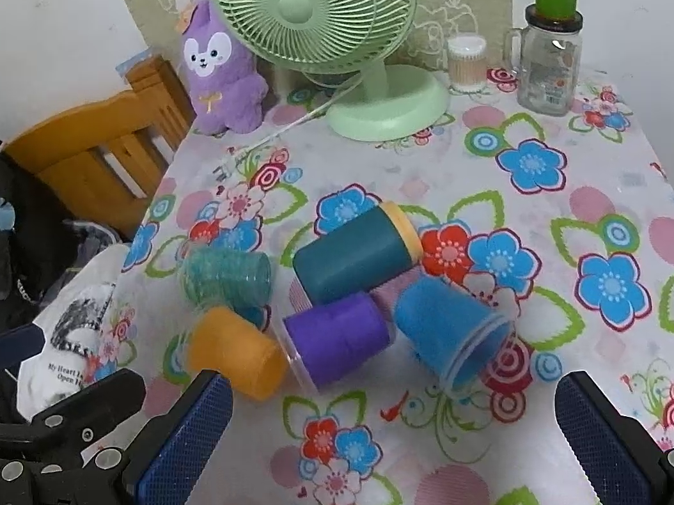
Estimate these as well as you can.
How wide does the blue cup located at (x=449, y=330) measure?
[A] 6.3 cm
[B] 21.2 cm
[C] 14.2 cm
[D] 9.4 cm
[A]
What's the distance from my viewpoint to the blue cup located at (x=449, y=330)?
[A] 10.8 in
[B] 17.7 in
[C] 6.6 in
[A]
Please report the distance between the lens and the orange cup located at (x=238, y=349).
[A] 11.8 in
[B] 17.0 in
[A]
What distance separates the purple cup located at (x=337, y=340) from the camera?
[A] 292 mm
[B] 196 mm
[A]
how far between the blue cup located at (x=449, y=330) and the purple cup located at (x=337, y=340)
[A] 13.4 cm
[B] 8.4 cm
[B]
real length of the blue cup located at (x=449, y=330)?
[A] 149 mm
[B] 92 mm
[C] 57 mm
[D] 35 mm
[B]
